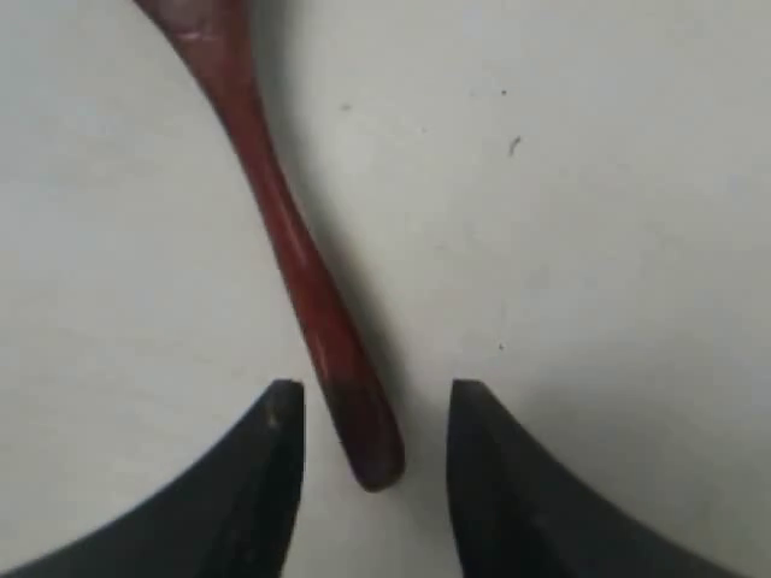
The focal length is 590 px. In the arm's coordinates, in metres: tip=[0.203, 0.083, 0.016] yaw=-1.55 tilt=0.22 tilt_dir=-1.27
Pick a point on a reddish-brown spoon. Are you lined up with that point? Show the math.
Reddish-brown spoon: pixel (207, 30)
Spot straight below the gripper: (361, 372)
Error right in the image ≈ -0.031 m
Error up in the image ≈ 0.074 m
Image right, in the arm's axes = (cos(yaw), sin(yaw)) = (cos(-1.55), sin(-1.55)) = (0.021, -1.000)
Image up, in the arm's axes = (-sin(yaw), cos(yaw)) = (1.000, 0.021)
Move = error right · image right + error up · image up = -0.031 · (0.021, -1.000) + 0.074 · (1.000, 0.021) = (0.073, 0.033) m
Target = tip + move = (0.203, 0.083) + (0.073, 0.033) = (0.276, 0.116) m
Distance to move = √(0.073² + 0.033²) = 0.080 m
Lined up (within 0.02 m)? 0.080 ≥ 0.02, so no
